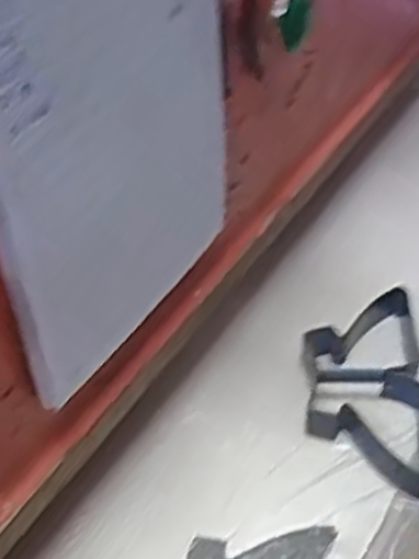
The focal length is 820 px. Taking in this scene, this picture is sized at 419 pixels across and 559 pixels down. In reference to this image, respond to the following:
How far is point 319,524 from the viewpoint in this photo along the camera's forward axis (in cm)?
58.4

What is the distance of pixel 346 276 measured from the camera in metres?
0.958

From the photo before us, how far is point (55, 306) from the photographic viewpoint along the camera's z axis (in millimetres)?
444

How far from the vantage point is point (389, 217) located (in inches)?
38.55

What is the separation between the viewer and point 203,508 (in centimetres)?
59.0

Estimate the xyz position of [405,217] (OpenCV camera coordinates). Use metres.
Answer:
(0.234, -0.074, 0.979)

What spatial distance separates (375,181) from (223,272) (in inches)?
15.79

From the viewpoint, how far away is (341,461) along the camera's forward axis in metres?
0.622

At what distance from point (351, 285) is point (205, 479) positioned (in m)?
0.412

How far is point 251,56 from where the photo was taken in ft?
1.876

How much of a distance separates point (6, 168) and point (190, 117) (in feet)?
0.503

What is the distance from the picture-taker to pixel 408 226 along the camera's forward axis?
97.7cm

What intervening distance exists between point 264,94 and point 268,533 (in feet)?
1.034

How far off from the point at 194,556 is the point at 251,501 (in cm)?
6.3

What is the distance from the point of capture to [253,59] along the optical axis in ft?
1.896

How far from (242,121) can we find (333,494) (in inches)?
11.07

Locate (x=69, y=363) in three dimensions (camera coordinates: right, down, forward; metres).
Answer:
(-0.077, 0.048, 0.473)

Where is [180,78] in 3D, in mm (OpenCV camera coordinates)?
(-14, -111, 486)
